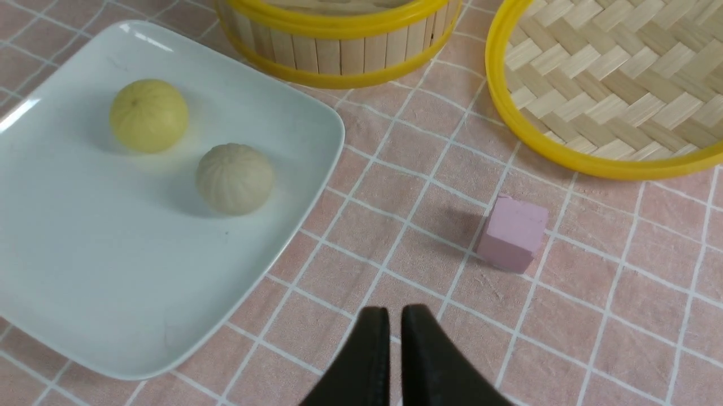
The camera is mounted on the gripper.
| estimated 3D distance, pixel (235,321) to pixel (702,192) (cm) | 35.2 |
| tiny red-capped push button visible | no |
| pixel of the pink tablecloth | (593,293) |
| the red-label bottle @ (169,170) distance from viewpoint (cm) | red-label bottle not found |
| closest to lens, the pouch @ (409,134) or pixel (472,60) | no pouch visible |
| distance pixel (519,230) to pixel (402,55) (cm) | 18.1 |
